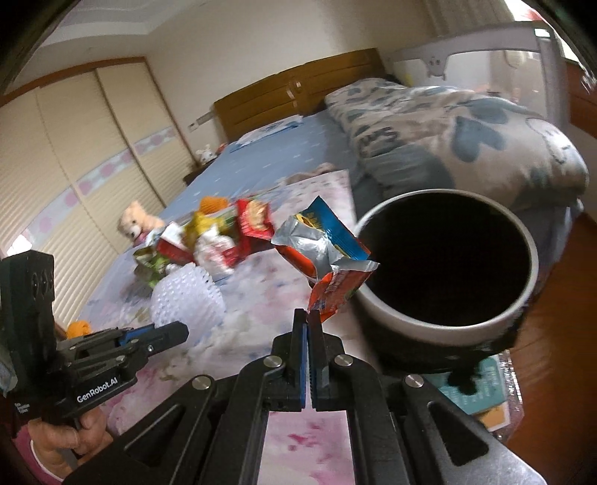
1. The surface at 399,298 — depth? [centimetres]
30.6 centimeters.
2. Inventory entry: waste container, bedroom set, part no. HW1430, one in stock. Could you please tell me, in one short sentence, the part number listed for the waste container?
The part number listed is HW1430.
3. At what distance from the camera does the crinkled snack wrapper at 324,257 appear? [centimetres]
12.3 centimeters.
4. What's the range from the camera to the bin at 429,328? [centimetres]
13.5 centimeters.
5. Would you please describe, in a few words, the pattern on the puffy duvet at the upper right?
Large blue-grey leaf-like shapes on a pale background
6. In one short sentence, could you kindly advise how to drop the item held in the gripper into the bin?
Move it over the bin's open top, then open the jaws to let it fall in.
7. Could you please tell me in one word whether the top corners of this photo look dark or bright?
Dark
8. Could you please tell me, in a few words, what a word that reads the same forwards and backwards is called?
It is called a palindrome
